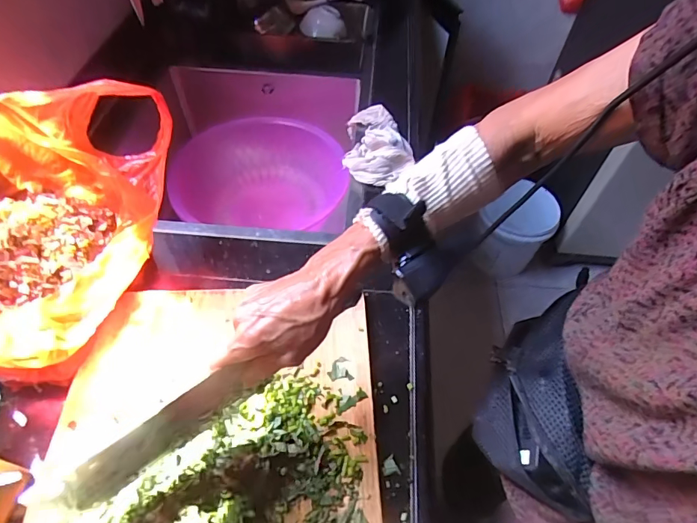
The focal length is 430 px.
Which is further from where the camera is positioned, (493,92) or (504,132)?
(493,92)

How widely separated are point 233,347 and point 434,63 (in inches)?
47.21

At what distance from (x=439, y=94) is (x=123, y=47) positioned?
90.6 centimetres

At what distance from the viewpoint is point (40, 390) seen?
494 millimetres

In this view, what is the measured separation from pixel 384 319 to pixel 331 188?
0.40 metres

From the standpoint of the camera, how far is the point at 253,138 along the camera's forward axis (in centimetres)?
97.6

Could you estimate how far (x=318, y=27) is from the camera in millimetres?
1082

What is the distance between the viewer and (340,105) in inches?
38.16

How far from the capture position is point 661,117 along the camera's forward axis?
0.848 ft

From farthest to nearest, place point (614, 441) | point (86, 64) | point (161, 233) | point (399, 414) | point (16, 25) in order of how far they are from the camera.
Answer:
1. point (86, 64)
2. point (16, 25)
3. point (161, 233)
4. point (399, 414)
5. point (614, 441)

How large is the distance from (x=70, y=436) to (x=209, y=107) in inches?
29.97

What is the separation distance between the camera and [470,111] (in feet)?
5.22

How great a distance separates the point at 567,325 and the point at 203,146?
820mm

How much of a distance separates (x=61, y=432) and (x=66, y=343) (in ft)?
0.38

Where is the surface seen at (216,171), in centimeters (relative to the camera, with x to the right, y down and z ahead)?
(-29.6, -20.2, 96.7)

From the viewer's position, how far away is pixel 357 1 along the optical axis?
1139 mm

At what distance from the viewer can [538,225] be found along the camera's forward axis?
1.31 m

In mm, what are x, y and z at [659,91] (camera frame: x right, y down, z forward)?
(183, -100, 251)

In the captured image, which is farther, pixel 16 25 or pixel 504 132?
pixel 16 25

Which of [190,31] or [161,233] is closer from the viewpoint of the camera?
[161,233]

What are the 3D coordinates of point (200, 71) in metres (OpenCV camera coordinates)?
(-0.311, -0.400, 0.908)

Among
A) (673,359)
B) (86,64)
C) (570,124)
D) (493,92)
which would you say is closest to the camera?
(673,359)

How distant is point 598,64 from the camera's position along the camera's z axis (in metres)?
0.30
